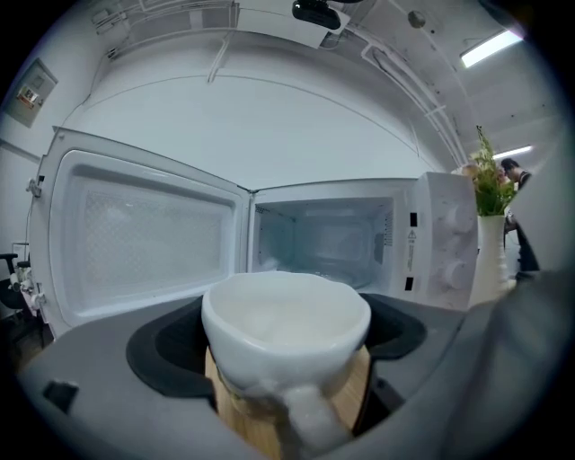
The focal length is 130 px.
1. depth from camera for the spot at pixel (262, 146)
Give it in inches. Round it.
29
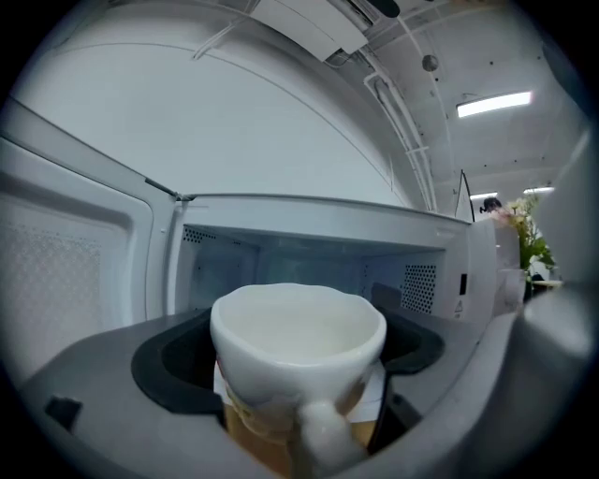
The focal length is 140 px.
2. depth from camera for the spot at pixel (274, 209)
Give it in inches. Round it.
5
